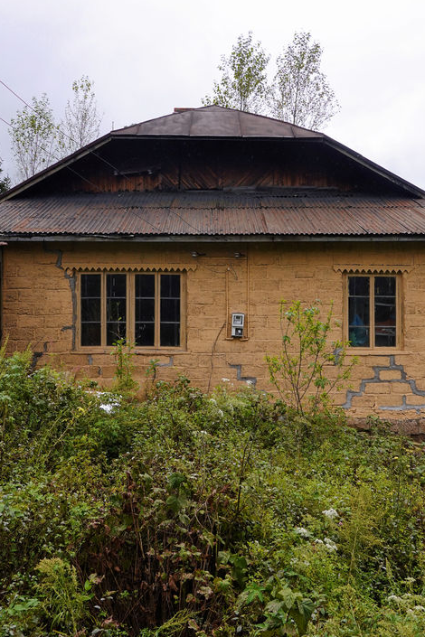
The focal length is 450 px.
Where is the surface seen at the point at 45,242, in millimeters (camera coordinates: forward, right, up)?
(7936, -2948, 1361)

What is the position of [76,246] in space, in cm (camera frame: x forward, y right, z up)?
(790, -239, 129)

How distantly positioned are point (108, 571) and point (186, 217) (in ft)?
19.5

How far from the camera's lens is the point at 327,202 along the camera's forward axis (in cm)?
840

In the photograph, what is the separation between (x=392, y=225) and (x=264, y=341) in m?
2.93

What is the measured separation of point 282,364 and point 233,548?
4632 millimetres

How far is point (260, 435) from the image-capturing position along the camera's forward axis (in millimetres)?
6385

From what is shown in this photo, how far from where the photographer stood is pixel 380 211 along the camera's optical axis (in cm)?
798

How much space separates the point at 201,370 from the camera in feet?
26.1

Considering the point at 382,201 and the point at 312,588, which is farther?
the point at 382,201

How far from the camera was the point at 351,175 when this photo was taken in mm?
8828

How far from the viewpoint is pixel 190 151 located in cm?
888

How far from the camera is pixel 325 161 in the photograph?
8846 millimetres

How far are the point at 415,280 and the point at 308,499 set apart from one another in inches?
193

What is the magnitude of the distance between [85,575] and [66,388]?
2688mm

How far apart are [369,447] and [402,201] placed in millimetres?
4720

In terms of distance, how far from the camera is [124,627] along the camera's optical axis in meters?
2.65

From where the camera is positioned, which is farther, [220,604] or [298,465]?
[298,465]

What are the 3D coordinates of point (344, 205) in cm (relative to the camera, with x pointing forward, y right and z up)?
(824, 246, 212)

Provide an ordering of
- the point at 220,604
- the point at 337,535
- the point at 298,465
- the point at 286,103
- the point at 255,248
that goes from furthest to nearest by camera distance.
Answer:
the point at 286,103
the point at 255,248
the point at 298,465
the point at 337,535
the point at 220,604

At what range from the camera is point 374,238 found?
723cm

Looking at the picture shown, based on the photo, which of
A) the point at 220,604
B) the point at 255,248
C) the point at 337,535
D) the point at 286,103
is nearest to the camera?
the point at 220,604

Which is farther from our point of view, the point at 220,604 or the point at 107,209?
the point at 107,209
